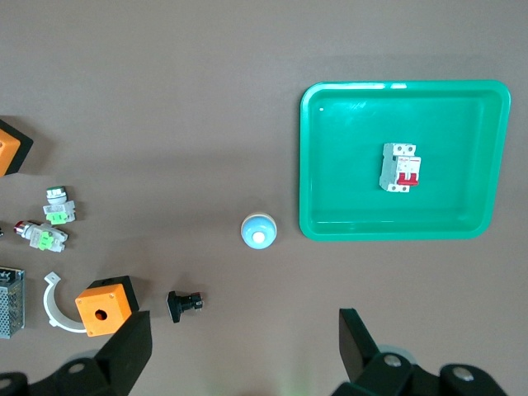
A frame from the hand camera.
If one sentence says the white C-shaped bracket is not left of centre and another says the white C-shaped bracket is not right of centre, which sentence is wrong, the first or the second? the first
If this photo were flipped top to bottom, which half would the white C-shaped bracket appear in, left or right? left
